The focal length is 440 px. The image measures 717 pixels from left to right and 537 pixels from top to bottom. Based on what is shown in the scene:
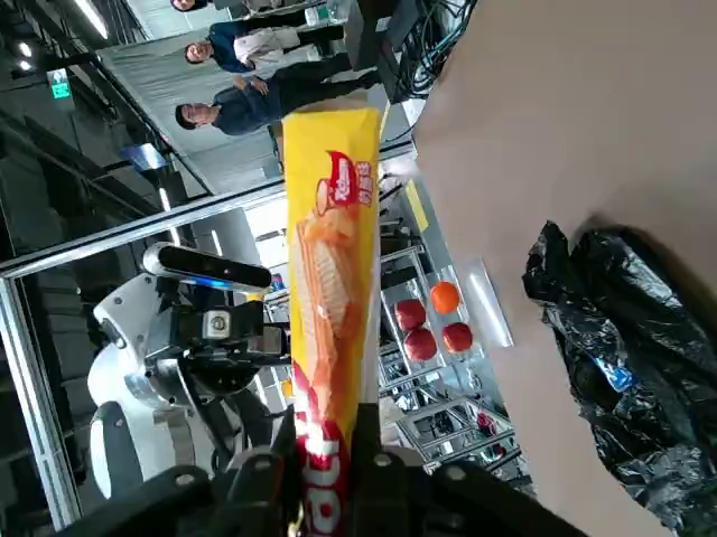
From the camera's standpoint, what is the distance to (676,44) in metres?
0.413

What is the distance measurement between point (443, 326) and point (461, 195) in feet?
1.038

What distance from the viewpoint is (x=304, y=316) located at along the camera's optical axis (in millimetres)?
113

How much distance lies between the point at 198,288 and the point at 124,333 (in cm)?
6.6

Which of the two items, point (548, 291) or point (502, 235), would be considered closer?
point (548, 291)

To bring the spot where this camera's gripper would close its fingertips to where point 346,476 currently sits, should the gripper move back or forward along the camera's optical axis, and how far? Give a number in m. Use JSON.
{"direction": "back", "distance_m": 0.041}

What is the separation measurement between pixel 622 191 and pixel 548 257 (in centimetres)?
11.8

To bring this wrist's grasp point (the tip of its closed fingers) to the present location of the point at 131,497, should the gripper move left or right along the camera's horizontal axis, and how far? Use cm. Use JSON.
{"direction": "left", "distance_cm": 4.4}

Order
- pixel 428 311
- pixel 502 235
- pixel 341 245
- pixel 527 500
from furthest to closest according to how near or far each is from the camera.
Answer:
pixel 428 311
pixel 502 235
pixel 341 245
pixel 527 500

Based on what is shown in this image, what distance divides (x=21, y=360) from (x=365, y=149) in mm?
1490

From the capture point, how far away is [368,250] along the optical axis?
113 mm

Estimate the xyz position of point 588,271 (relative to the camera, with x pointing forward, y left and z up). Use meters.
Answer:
(0.564, -0.299, -0.001)

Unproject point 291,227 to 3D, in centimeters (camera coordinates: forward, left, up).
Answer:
(11.6, 1.8, 1.1)

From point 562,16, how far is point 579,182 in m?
0.214

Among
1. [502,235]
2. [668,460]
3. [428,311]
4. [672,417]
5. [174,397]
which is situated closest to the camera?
[174,397]

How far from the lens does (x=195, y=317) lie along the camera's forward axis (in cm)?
30.0

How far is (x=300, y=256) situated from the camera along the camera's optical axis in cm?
11.4

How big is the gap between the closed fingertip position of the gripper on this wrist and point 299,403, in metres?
0.046

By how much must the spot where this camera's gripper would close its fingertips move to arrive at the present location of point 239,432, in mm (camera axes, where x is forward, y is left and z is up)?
(172, 83, -68)

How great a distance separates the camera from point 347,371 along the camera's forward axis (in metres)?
0.113

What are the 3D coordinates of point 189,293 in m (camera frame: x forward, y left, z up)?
(0.331, 0.130, -0.018)

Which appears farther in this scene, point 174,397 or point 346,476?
point 174,397

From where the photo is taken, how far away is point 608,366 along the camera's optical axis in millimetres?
536

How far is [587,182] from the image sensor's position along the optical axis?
0.591m

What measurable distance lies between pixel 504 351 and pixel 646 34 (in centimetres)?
77.2

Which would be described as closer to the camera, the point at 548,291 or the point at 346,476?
the point at 346,476

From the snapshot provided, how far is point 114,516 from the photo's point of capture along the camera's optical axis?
9.1cm
